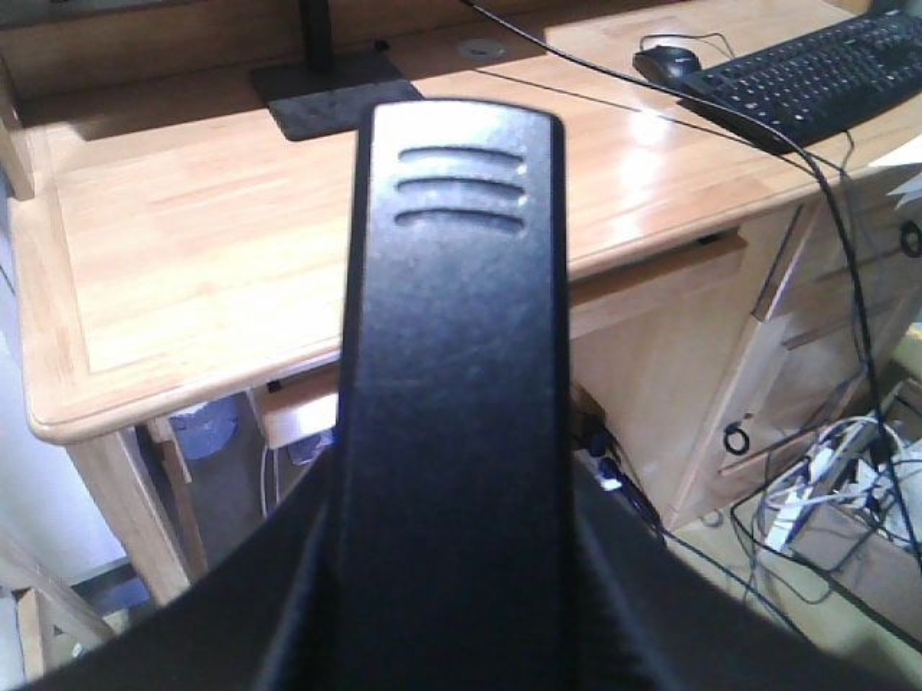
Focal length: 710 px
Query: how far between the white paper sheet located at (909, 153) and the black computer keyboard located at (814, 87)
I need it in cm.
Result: 12.7cm
